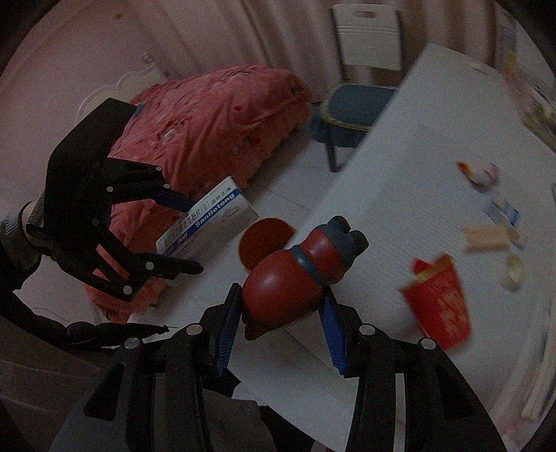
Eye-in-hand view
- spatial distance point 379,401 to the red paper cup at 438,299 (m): 0.15
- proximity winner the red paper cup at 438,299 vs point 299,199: red paper cup at 438,299
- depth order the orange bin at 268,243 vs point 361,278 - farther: orange bin at 268,243
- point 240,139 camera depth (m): 1.02
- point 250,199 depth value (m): 1.29
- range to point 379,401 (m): 0.04
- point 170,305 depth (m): 1.16
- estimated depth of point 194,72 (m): 1.85
